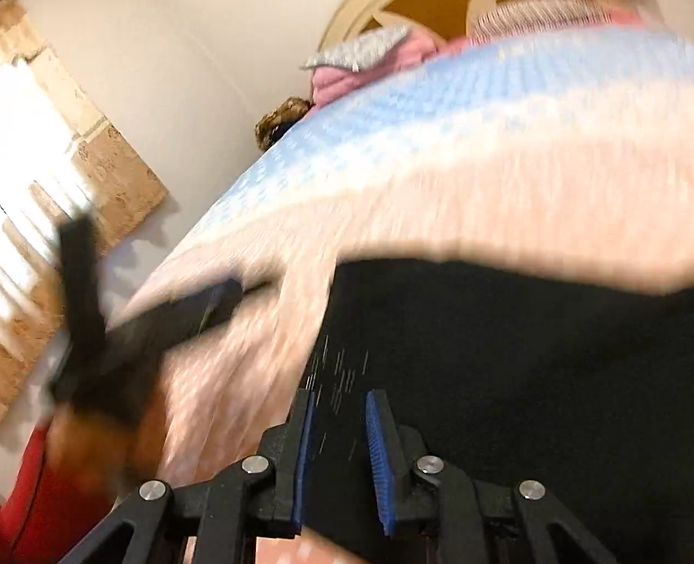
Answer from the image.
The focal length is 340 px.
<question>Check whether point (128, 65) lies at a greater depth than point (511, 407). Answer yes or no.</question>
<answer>yes</answer>
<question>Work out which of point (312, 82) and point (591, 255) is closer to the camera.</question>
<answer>point (591, 255)</answer>
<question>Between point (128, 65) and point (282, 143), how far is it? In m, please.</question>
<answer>1.30</answer>
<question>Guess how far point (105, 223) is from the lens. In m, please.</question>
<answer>1.28</answer>
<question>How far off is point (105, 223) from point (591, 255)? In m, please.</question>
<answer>1.72</answer>
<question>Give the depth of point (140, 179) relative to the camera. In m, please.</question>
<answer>1.44</answer>
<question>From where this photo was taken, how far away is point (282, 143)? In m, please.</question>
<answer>1.15</answer>
